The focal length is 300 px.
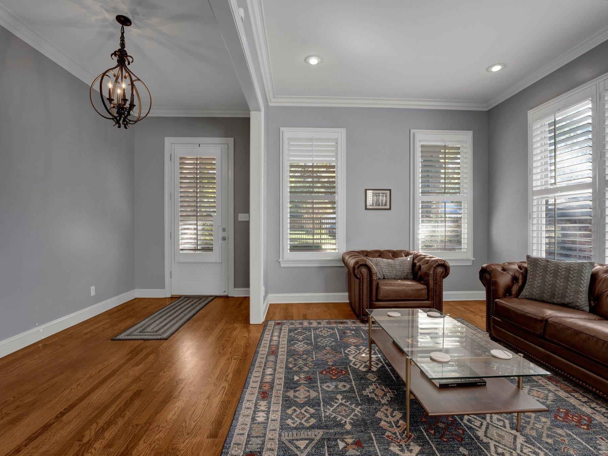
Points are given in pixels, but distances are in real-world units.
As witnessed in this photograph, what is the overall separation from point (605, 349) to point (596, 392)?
1.08ft

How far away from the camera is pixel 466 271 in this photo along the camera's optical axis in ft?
14.5

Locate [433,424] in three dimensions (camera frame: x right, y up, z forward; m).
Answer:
(0.71, -1.08, 1.64)

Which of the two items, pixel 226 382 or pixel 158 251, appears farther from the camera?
pixel 158 251

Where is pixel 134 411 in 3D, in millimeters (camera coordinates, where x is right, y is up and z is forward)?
(-1026, -1110, 1852)

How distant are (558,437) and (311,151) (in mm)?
3714

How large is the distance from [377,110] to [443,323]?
3244mm

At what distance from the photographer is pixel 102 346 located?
2845 millimetres

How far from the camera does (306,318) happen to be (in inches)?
142

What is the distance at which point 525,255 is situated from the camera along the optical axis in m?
3.66

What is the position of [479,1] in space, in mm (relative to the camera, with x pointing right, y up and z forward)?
(1419, 1828, 2398)

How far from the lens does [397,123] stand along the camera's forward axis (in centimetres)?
437

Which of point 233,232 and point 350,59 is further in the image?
point 233,232

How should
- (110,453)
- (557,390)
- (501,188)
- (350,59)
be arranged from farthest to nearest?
(501,188) → (350,59) → (557,390) → (110,453)

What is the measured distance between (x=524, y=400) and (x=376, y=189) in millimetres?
3217

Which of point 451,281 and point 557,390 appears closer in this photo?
point 557,390

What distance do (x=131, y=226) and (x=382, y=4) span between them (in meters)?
4.34

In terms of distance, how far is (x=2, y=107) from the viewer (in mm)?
2635

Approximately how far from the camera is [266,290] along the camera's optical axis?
4111mm

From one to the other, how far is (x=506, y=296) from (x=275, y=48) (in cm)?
336

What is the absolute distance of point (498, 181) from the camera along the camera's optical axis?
13.6 ft

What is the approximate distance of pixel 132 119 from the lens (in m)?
4.65

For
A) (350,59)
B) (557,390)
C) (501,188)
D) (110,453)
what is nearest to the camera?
(110,453)
